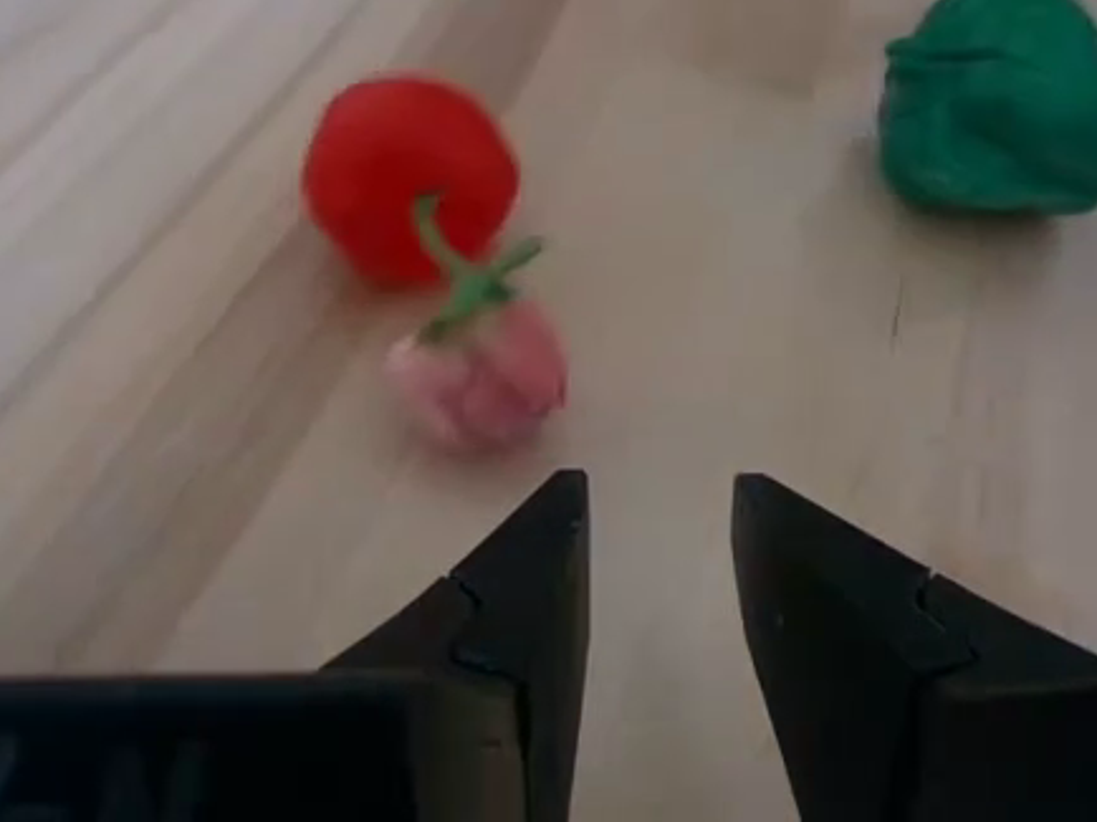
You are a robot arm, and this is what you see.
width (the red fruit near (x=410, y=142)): 0.038 meters
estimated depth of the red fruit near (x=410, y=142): 0.144 meters
